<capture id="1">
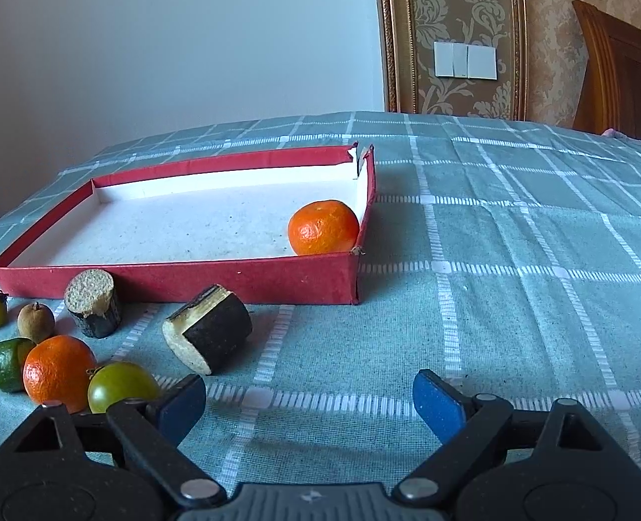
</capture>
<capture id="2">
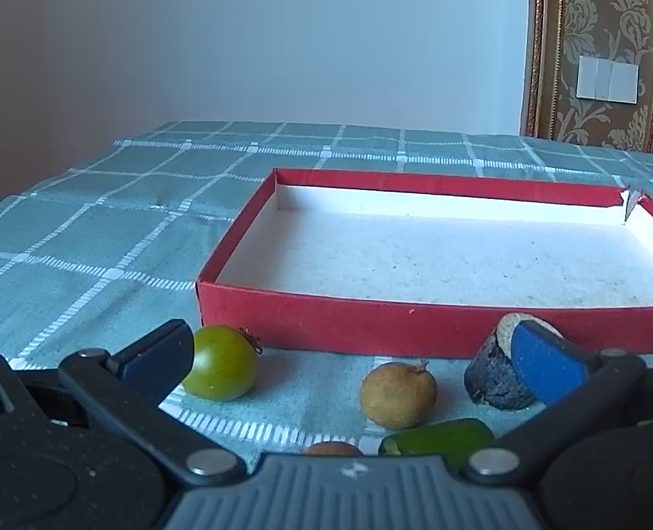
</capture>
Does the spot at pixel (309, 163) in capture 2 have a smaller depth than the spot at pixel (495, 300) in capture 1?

no

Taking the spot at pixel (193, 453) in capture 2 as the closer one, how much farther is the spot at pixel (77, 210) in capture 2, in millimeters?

323mm

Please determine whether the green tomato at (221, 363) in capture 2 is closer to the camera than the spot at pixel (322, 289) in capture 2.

yes

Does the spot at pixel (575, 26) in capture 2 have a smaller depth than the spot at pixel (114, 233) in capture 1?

no

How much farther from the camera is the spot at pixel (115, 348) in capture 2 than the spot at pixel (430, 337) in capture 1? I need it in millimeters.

50mm

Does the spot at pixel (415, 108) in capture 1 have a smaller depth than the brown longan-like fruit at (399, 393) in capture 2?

no

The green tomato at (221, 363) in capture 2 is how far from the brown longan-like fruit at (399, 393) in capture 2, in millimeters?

72mm

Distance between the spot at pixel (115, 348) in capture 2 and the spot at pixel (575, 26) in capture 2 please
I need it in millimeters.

967mm

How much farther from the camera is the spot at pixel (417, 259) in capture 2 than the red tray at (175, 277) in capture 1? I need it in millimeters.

113mm

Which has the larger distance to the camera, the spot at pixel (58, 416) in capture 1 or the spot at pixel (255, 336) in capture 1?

the spot at pixel (255, 336) in capture 1

